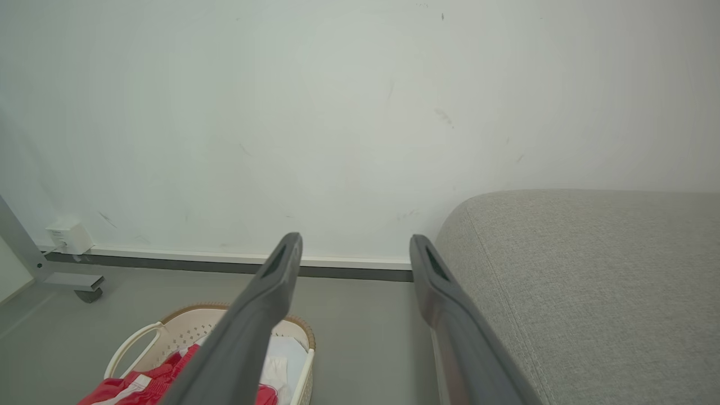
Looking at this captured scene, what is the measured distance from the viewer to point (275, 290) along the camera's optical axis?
3.21 inches

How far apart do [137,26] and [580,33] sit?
2.611ft

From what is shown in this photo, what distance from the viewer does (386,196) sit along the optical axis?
62.8 centimetres

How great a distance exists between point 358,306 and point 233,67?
23.18 inches

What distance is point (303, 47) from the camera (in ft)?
1.61

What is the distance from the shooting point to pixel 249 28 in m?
0.48

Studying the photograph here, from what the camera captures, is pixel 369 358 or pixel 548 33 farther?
pixel 369 358

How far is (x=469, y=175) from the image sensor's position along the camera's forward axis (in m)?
0.58

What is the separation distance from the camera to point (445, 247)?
0.44 metres

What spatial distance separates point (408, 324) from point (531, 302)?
414mm

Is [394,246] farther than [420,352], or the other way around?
[394,246]

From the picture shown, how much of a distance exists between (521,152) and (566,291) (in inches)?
14.90

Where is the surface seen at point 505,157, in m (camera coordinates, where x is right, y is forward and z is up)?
(0.304, 0.551, 0.135)

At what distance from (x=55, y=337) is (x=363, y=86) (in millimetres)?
935

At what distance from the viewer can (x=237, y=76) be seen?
0.53 meters

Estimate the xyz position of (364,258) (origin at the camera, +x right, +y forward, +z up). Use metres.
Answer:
(0.021, 0.731, -0.092)

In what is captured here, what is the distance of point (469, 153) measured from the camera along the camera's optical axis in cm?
55.4

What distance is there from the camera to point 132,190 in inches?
27.66

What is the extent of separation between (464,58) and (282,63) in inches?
12.97

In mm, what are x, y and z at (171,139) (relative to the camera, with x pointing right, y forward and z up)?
(-419, 614, 192)
